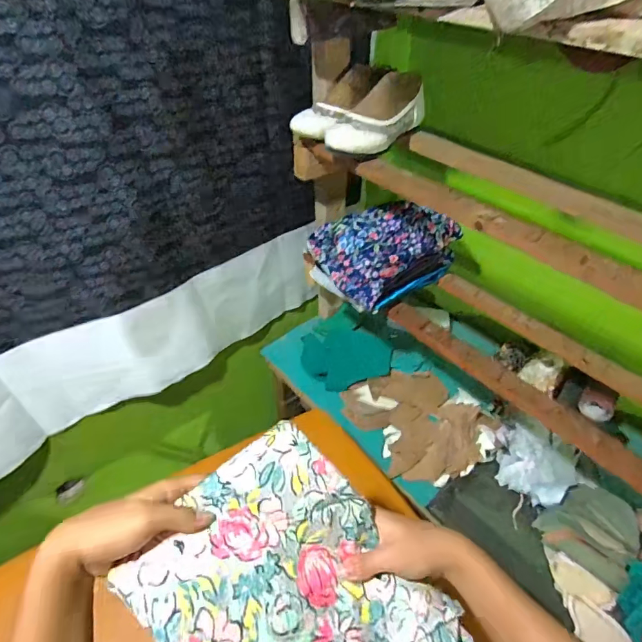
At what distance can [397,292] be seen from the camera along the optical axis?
0.77m

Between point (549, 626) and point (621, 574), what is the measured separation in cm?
47.3

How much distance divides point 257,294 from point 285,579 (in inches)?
28.72

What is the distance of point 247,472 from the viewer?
1.205 ft

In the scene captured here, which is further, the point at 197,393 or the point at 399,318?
the point at 197,393

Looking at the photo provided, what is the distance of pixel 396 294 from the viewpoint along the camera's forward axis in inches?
30.23

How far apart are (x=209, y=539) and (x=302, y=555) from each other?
80 millimetres

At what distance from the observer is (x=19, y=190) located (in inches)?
23.30

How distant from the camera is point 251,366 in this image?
1.15 meters

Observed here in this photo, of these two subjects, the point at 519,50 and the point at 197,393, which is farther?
the point at 197,393

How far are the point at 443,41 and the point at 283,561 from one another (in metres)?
1.06

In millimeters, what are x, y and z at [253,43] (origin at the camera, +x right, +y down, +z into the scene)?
(-112, -463, 709)

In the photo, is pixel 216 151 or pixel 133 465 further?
pixel 133 465

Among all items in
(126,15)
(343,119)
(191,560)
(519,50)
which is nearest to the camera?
(191,560)

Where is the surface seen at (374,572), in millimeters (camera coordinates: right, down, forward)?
(46, 218, 368)

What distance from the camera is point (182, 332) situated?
898mm

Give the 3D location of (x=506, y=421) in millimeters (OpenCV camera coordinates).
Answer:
(389, 211, 890)

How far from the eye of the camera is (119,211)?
0.68 metres

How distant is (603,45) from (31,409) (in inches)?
39.38

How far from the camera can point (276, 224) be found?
0.93m

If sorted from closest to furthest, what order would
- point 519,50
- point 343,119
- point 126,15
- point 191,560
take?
point 191,560 < point 126,15 < point 343,119 < point 519,50

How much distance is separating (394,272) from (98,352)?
58.9cm

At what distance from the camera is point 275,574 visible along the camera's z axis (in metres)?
0.34
